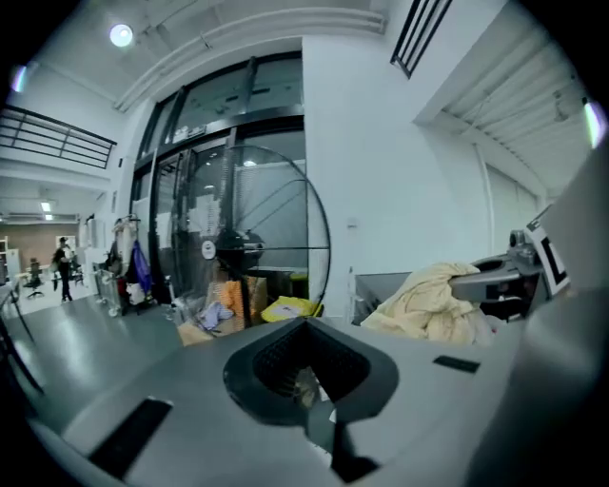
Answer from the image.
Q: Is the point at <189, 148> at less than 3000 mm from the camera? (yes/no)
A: yes
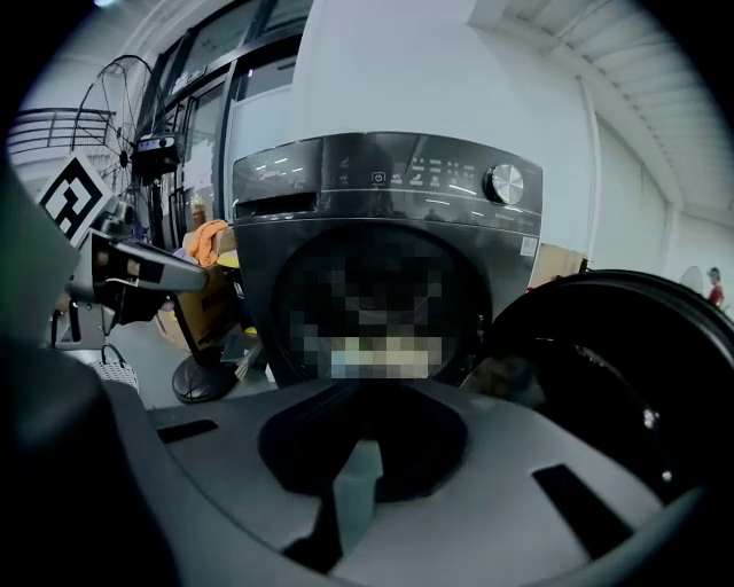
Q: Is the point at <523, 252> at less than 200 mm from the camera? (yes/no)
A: no
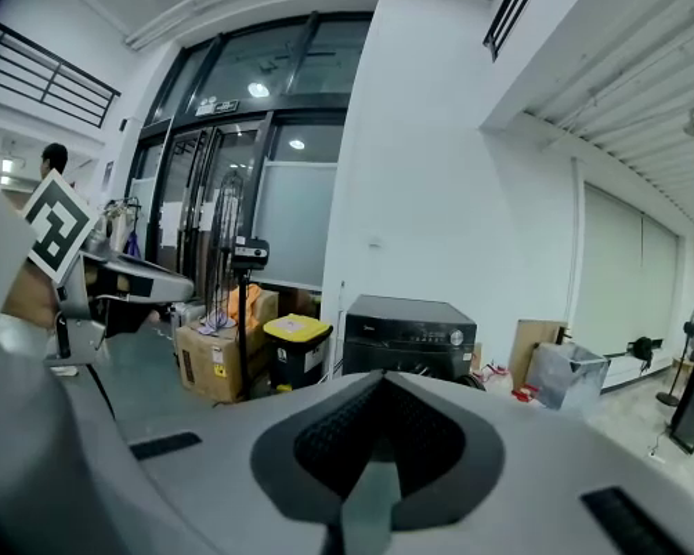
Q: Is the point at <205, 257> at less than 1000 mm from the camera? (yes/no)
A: no
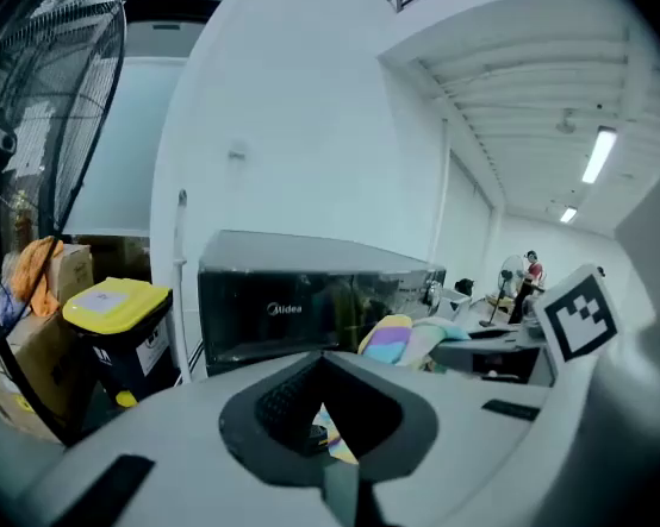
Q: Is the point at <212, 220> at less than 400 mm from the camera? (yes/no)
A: no
